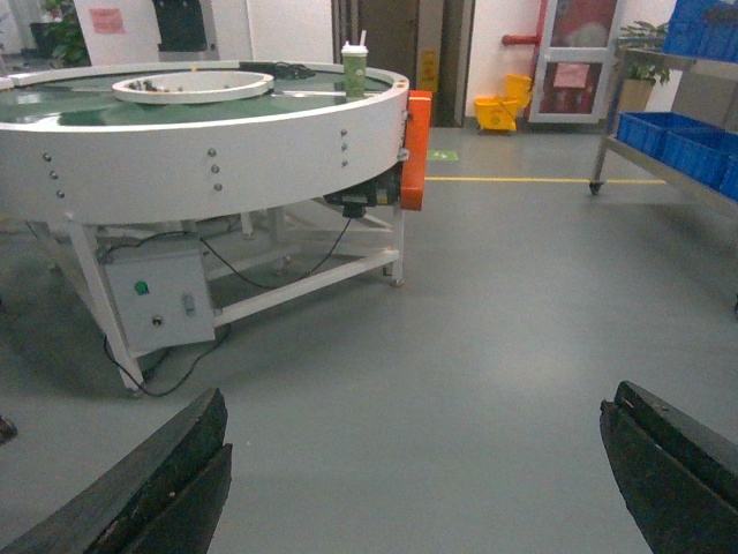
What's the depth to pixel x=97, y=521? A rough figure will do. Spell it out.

Six centimetres

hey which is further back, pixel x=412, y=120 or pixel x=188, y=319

Pixel x=412, y=120

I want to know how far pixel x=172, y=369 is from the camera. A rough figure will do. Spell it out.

One hundred sixty-three centimetres

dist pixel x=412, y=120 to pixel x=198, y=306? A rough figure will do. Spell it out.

Ninety-nine centimetres

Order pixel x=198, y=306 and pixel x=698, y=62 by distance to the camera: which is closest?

Pixel x=198, y=306

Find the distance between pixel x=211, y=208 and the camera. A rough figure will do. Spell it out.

One hundred twenty-three centimetres

